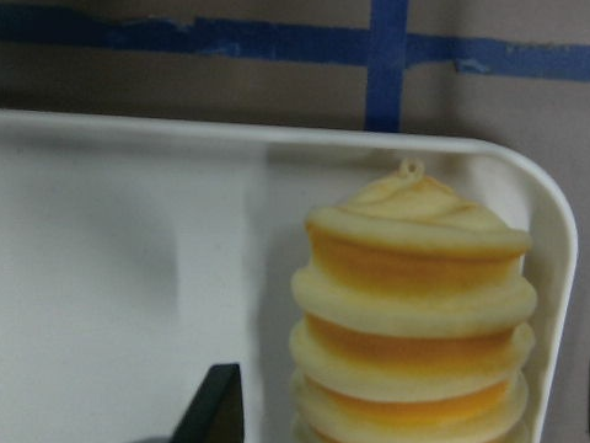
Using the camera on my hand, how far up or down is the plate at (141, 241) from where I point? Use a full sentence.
Looking through the wrist camera, the vertical separation between the gripper's forward line and the plate at (141, 241) is 3.5 cm up.
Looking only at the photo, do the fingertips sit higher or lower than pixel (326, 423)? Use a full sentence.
The fingertips are higher in the photo.
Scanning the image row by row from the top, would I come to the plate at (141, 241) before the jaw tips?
Yes.
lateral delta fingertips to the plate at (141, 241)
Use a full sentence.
The side-to-side move that centers the gripper on the plate at (141, 241) is 7.9 cm left.
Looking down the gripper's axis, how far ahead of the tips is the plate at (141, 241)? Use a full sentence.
Counting only the direction the gripper points, the plate at (141, 241) is ahead of the jaw tips by 1.2 cm.
